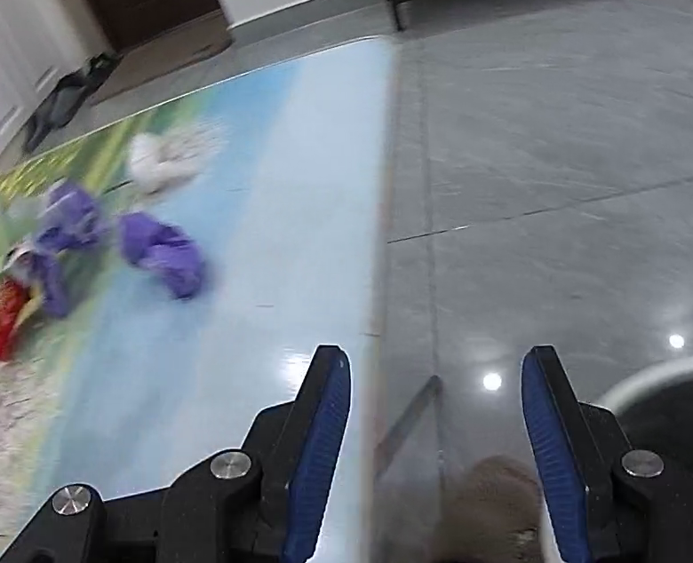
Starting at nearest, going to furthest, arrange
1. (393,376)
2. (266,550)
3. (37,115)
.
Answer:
(266,550) → (393,376) → (37,115)

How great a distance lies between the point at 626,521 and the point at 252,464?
5.8cm

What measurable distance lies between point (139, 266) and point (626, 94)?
1047 millimetres

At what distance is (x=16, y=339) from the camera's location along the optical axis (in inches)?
14.17

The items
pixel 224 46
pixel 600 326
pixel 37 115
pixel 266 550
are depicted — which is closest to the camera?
pixel 266 550

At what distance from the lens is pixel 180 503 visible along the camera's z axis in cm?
7.6

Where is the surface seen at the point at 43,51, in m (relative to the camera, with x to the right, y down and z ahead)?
(-1.571, -1.075, 2.274)

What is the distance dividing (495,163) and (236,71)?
112.7 cm

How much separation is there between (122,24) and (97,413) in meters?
2.784

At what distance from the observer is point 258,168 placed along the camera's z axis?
1.220ft

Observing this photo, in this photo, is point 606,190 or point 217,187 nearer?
point 217,187

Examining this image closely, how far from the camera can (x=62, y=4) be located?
219.3 cm

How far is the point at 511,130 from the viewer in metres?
1.047

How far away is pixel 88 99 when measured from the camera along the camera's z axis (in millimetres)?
2255

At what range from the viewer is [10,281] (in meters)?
0.345

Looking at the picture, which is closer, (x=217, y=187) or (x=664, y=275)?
(x=217, y=187)

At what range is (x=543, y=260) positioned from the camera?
0.816 meters

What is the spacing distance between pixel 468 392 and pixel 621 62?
0.864 meters

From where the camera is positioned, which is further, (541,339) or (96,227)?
(541,339)

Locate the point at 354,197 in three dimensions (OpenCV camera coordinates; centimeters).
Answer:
(0.5, -4.8, 31.3)

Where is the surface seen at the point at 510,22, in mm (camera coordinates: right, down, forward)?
(438, -714, 1342)

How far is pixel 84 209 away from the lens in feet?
1.199

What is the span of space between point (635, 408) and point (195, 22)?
2.577 meters
